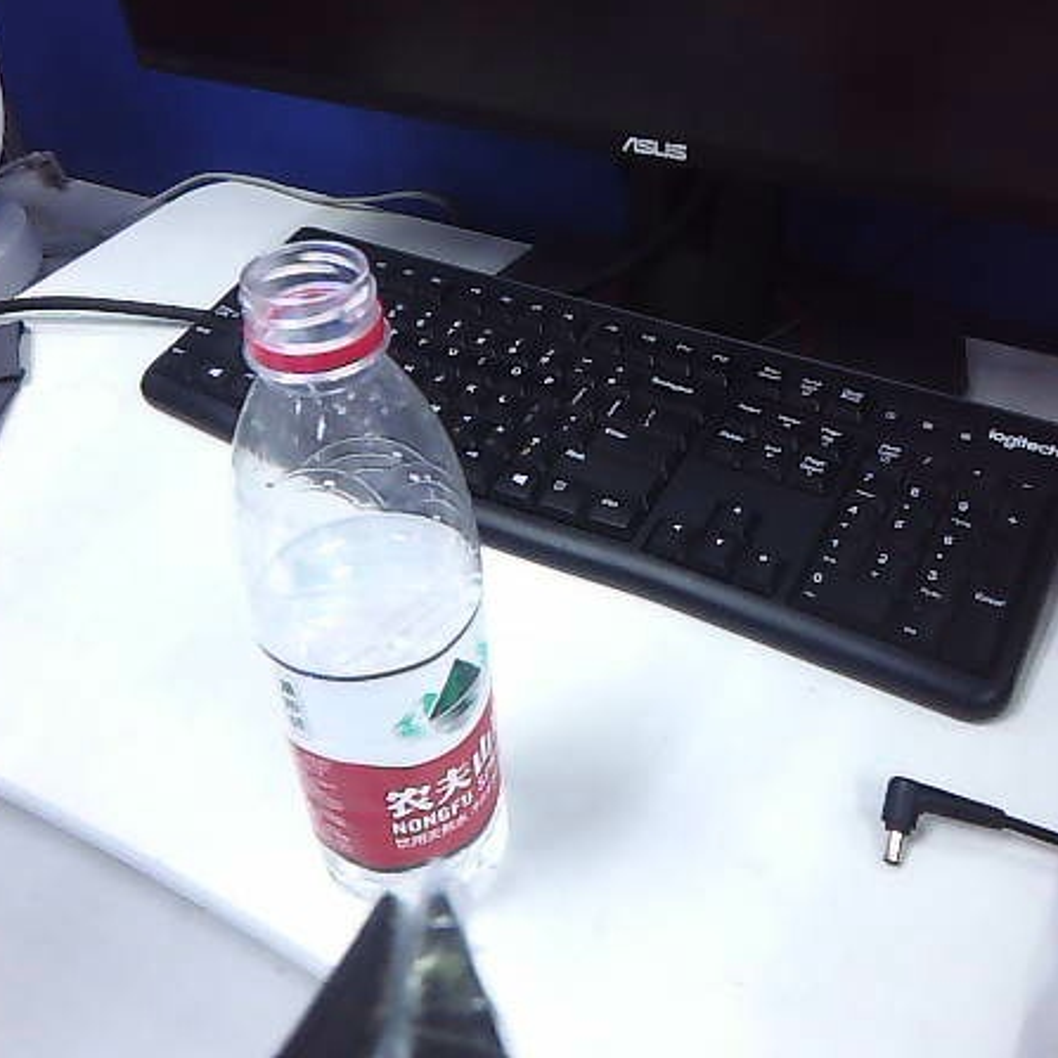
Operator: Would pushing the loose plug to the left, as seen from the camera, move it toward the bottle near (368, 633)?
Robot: Yes.
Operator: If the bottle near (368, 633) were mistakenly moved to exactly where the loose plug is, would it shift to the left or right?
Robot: Right.
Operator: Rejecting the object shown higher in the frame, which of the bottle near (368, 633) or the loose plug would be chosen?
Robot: The loose plug.
